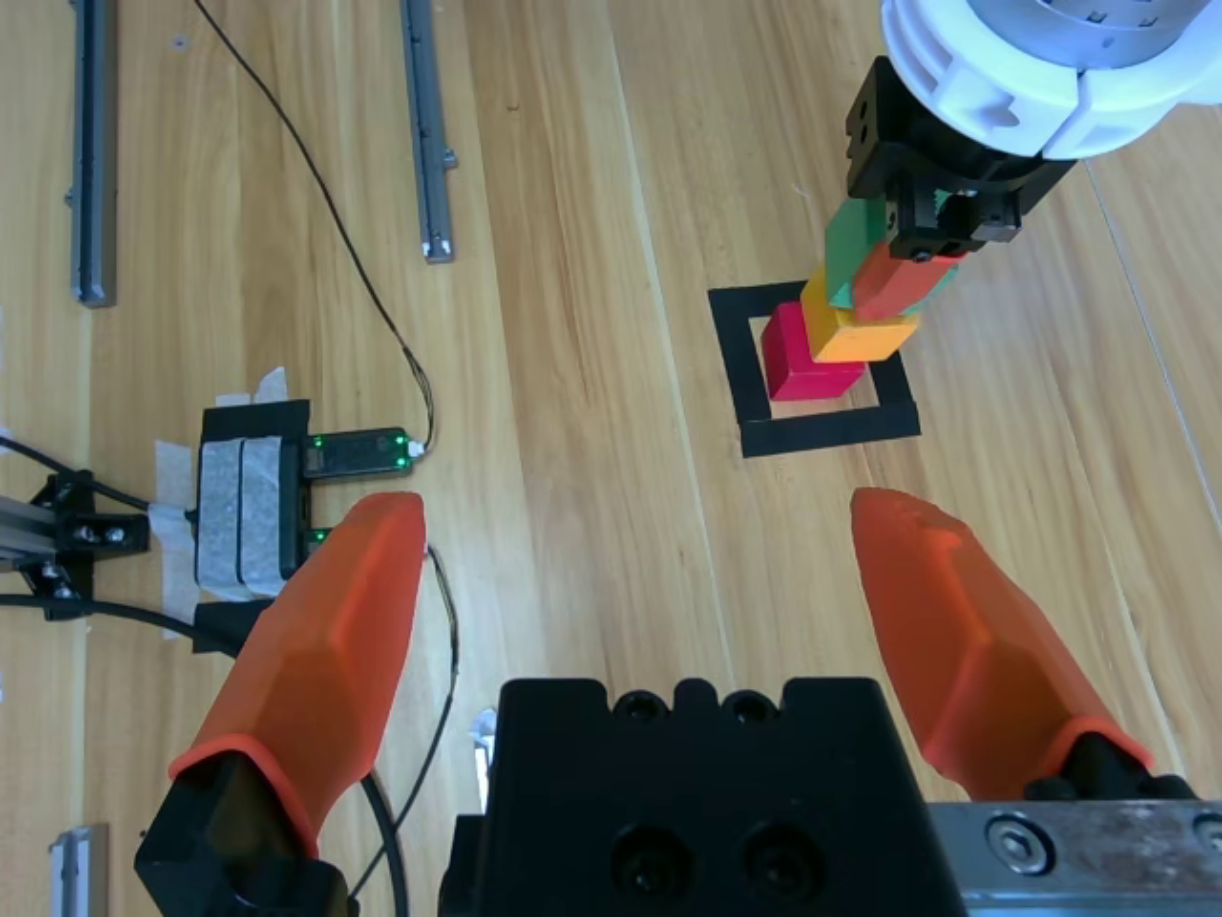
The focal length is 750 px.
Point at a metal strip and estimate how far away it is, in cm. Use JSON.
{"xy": [434, 157], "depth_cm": 42.9}
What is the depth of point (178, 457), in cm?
39.1
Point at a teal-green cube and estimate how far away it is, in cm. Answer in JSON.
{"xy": [860, 224], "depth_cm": 29.7}
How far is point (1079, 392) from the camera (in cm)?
42.7
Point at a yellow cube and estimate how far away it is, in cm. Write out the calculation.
Location: (842, 339)
Opposite edges: (802, 305), (894, 352)
Span in the image = √((894 − 802)² + (352 − 305)²) = 103 px
Actual span ≈ 5.0 cm
Distance from the camera = focal length × actual span / span in the image = 750 × 5.0 / 103 = 36.4 cm
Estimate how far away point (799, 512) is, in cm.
40.1
